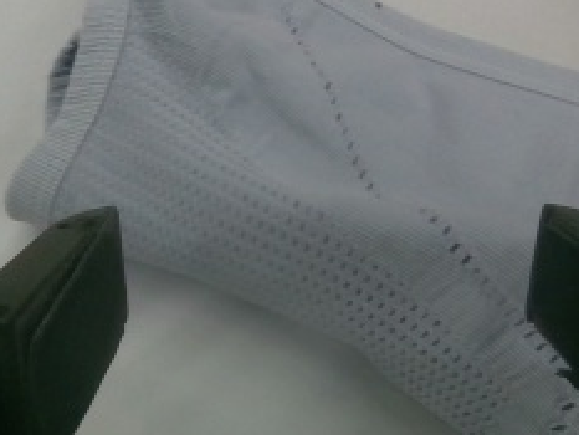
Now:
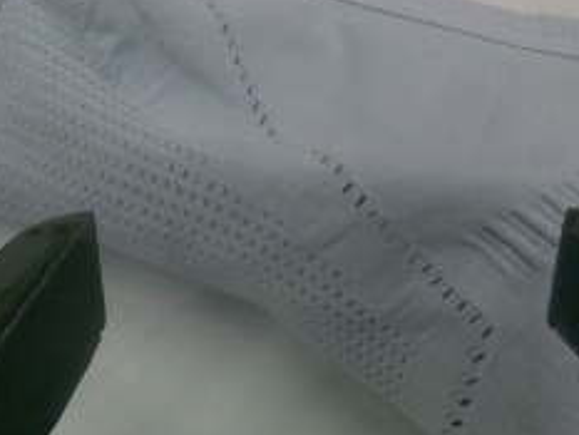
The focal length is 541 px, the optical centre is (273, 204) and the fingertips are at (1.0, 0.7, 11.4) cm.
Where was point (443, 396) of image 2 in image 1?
out of view
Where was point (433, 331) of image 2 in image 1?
[526, 380]
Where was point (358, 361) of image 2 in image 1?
[446, 402]
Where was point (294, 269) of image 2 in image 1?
[396, 317]
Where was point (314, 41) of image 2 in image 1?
[406, 99]
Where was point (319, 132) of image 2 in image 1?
[416, 188]
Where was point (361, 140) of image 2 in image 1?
[455, 197]
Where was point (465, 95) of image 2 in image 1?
[546, 153]
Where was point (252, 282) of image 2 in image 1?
[353, 326]
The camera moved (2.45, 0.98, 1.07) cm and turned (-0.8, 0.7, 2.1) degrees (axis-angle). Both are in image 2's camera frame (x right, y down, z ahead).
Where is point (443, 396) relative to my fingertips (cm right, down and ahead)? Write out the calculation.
Same point in image 1: out of view, so can't triangulate
Depth by eye ~ 13.5 cm
Right of the camera = (x - centre x) * depth / focal length = (443 - 273) * 13.5 / 541 = 4.2 cm
Down from the camera = (y - centre y) * depth / focal length = (396 - 204) * 13.5 / 541 = 4.8 cm
Offset = (right, down, depth) - fingertips = (4.2, 4.8, 13.5) - (1.0, 0.7, 11.4) = (3.2, 4.1, 2.1) cm
Between the fingers? no
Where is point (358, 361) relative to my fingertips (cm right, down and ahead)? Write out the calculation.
Same point in image 1: (446, 402)
Lens distortion: small
Without the rotation = (446, 402) rotated by (0.8, -0.7, -2.1) degrees = (445, 386)
Shift in x = 445 - 358 = 87 px
Pixels from centre = 445 - 273 = 172 px
Depth = (focal length * move right - pixels from centre * move ahead) / shift = (541 * 2.45 - 172 * 1.07) / 87 = (1325.45 - 184.04) / 87 = 1141.41 / 87 = 13.1 cm
Right of the camera = (x - centre x) * depth / focal length = (358 - 273) * 13.1 / 541 = 2.1 cm
Down from the camera = (y - centre y) * depth / focal length = (361 - 204) * 13.1 / 541 = 3.8 cm
Offset = (right, down, depth) - fingertips = (2.1, 3.8, 13.1) - (1.0, 0.7, 11.4) = (1.1, 3.1, 1.7) cm
Between the fingers? no
